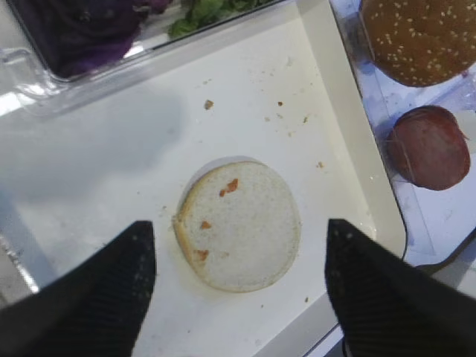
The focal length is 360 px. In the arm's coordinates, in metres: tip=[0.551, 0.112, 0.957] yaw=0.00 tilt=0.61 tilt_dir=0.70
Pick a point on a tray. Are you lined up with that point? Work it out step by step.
Tray: at (108, 163)
Where the gripper would land if it went straight down: (147, 206)
Gap right in the image: about -0.024 m
Gap up in the image: about 0.026 m
Image right, in the arm's axes = (cos(yaw), sin(yaw)) = (cos(0.00), sin(0.00)) = (1.000, 0.000)
Image up, in the arm's axes = (-sin(yaw), cos(yaw)) = (0.000, 1.000)
Move = gap right * image right + gap up * image up = -0.024 * (1.000, 0.000) + 0.026 * (0.000, 1.000) = (-0.024, 0.026) m
New position = tip + move = (0.551, 0.112) + (-0.024, 0.026) = (0.527, 0.138) m
Distance to move = sqrt((-0.024)^2 + 0.026^2) = 0.035 m
Lined up (within 0.02 m)? 0.035 >= 0.02, so no
